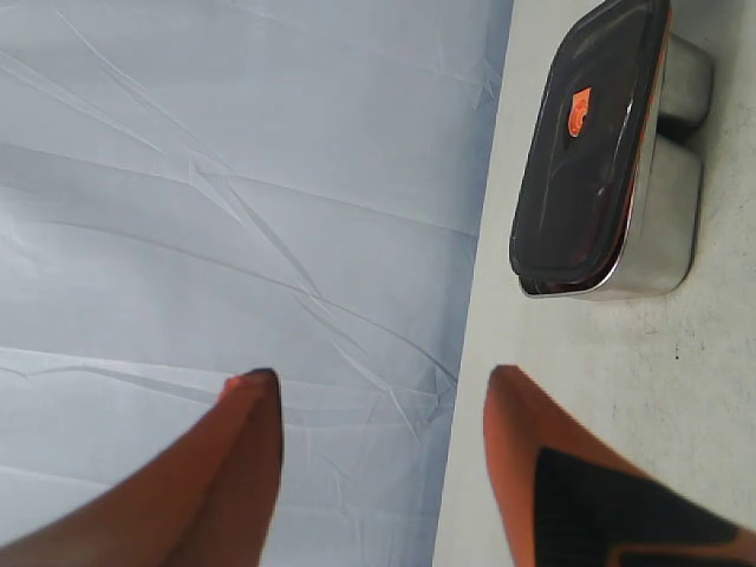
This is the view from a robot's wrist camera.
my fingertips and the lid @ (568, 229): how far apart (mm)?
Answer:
347
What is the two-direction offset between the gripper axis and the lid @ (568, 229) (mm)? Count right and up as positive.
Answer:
141, -61
